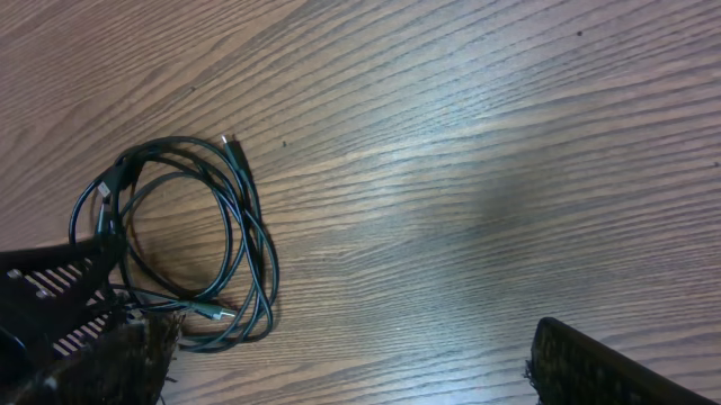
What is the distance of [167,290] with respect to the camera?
350 mm

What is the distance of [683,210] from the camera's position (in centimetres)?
22.2

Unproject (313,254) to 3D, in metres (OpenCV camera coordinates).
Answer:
(-0.036, 0.044, 0.300)

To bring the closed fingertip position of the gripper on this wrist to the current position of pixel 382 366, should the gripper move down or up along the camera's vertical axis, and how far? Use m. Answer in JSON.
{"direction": "down", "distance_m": 0.100}

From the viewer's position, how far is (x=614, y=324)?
242 mm

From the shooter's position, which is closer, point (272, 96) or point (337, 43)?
point (337, 43)

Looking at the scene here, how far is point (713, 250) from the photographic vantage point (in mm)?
220

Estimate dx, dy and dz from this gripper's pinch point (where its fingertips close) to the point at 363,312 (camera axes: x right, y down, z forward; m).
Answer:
(0.005, 0.055, 0.199)

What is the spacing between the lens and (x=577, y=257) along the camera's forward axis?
243 millimetres

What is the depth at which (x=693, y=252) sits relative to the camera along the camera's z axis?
0.224 meters

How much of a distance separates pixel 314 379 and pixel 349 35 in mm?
283

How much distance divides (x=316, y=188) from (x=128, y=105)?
19.8cm

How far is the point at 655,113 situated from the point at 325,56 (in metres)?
0.219

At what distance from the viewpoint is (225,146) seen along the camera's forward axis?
30.6cm

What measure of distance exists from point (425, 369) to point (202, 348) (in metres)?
0.208

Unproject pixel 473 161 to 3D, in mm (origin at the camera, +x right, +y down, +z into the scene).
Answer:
(81, -27, 253)

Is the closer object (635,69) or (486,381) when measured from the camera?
(635,69)

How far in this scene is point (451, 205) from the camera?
0.262 meters

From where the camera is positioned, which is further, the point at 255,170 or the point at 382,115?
the point at 255,170

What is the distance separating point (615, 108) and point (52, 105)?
0.486 metres

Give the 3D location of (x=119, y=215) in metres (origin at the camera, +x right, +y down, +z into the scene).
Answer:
(-0.229, 0.014, 0.350)

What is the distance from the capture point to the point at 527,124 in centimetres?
24.0

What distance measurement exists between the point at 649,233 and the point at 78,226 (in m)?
0.495

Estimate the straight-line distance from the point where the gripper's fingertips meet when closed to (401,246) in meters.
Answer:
0.186

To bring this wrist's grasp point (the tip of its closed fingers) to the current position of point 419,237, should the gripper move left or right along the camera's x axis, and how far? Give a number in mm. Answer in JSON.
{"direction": "right", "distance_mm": 47}
